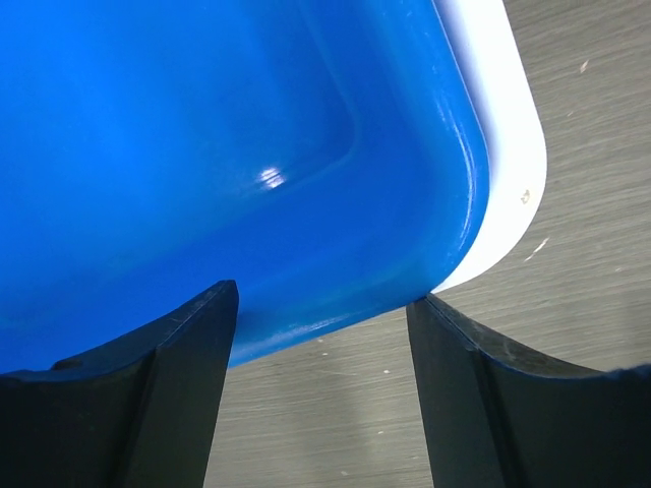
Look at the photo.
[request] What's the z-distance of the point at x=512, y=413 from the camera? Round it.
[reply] 3 inches
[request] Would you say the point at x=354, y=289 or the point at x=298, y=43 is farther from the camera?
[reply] the point at x=298, y=43
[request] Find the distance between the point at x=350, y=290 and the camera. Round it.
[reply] 5 inches
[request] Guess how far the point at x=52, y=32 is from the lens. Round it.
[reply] 9 inches
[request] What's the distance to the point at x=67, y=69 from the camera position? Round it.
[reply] 10 inches
